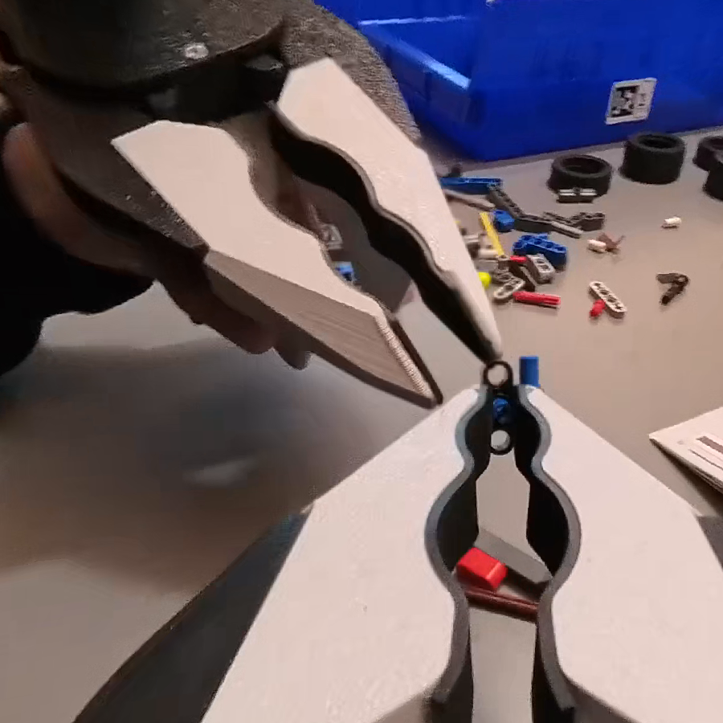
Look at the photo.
Operator: Let me check the distance from the spot at pixel (692, 407) to the grey table at (108, 471). Give it in cm. Number only.
Robot: 23
Operator: Which one is closer up, the grey table at (108, 471) or the spot at pixel (288, 627)?
Robot: spot at pixel (288, 627)
Operator: In this image, which is closer: the spot at pixel (299, 549) or the spot at pixel (692, 407)?
Robot: spot at pixel (299, 549)
Operator: what is distance of the spot at pixel (617, 441) to the camera
Give it in cm. Number only.
Robot: 25
Operator: I need to know which of the spot at pixel (688, 684) and the spot at pixel (51, 47) is farther from the camera.
Robot: spot at pixel (51, 47)
Operator: Depth to the spot at pixel (608, 34), please. Give it in cm. Number only.
Robot: 46
